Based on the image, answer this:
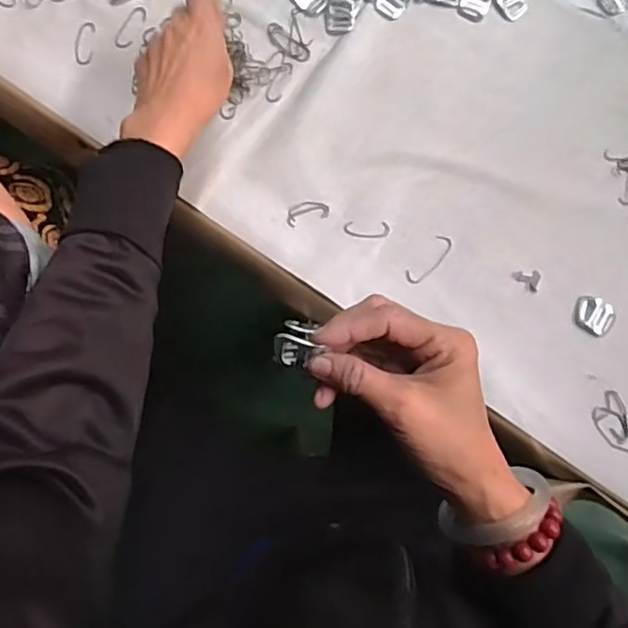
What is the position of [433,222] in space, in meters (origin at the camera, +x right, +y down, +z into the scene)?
(0.101, -0.082, 0.499)

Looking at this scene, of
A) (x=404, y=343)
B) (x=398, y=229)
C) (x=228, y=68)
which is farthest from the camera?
(x=398, y=229)

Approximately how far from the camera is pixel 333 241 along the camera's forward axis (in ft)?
1.631

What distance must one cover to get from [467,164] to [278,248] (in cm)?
18.1

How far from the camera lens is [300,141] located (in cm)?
50.4

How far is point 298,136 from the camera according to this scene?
0.505 metres

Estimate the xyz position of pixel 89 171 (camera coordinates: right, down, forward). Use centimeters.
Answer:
(-14.7, -9.6, 38.0)

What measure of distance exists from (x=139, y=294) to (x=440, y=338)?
17.4cm

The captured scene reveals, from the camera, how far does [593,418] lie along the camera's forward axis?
1.633 ft

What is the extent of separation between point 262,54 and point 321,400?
331 mm

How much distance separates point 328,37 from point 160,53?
181 mm

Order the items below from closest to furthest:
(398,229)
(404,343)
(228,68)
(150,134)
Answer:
(404,343) → (150,134) → (228,68) → (398,229)

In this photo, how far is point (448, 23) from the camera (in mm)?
518

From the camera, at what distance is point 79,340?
0.317 m

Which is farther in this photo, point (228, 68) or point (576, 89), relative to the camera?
point (576, 89)

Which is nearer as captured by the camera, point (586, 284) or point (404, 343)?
point (404, 343)

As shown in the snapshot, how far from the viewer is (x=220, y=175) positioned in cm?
49.2

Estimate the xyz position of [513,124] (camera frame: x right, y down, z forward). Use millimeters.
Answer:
(179, -172, 513)

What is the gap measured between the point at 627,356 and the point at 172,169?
1.284 feet

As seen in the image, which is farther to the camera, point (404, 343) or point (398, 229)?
point (398, 229)

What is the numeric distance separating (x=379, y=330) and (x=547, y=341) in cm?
23.8

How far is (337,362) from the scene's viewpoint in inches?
12.98

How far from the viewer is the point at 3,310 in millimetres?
322
